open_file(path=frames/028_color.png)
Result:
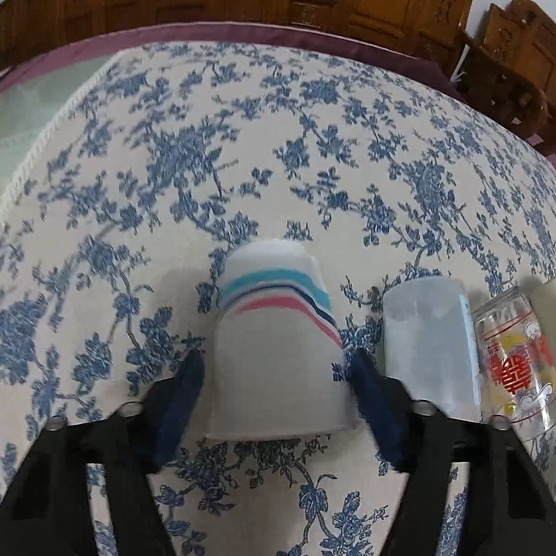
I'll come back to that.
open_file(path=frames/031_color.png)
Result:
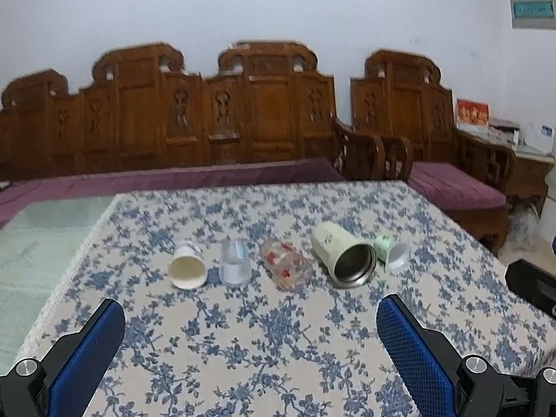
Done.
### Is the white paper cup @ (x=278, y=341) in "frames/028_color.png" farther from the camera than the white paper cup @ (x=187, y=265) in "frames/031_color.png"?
nope

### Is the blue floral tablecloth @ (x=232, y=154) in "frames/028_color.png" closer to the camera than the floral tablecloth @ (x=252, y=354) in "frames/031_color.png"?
yep

